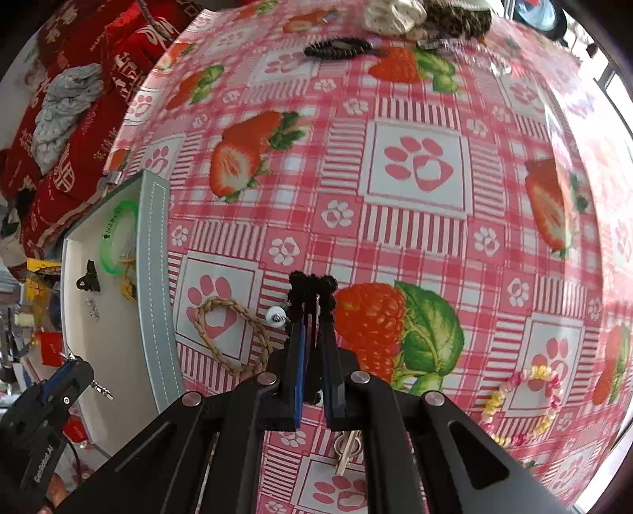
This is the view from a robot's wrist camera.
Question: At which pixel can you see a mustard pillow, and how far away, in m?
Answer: not in the image

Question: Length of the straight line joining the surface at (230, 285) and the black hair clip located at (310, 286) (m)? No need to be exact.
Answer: ~0.07m

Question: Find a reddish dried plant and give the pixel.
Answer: no reddish dried plant in view

